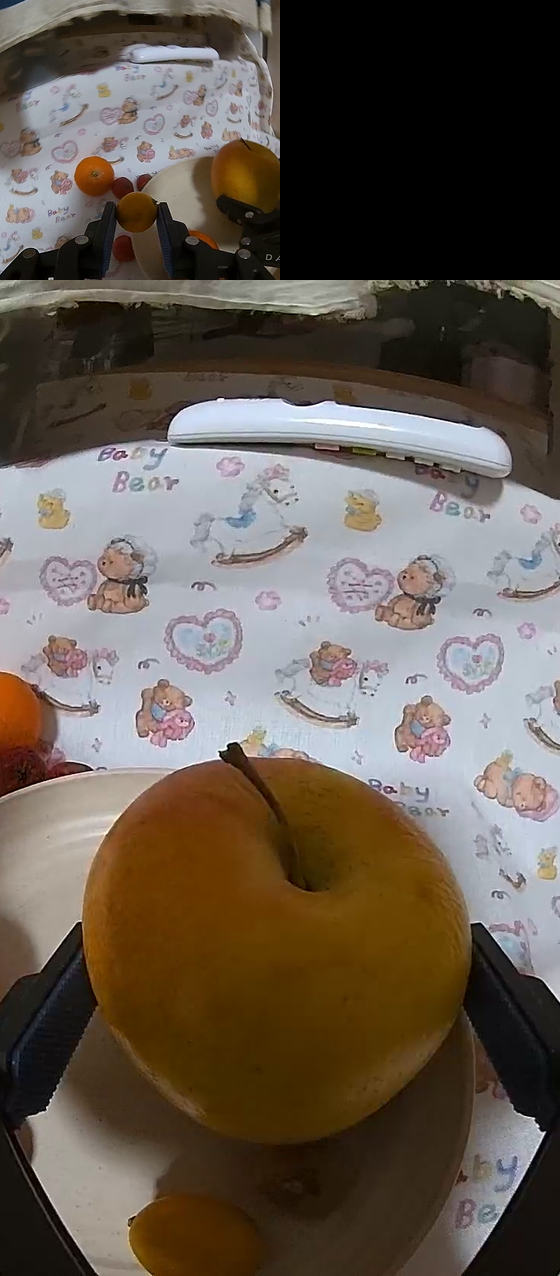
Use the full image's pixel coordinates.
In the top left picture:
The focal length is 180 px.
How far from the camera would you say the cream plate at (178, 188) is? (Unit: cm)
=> 20.3 centimeters
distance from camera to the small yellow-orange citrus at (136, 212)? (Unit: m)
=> 0.104 meters
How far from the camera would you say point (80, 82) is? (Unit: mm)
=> 185 millimeters
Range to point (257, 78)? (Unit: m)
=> 0.343 meters
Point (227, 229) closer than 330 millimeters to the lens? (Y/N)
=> Y
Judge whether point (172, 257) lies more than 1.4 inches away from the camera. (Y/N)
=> Y
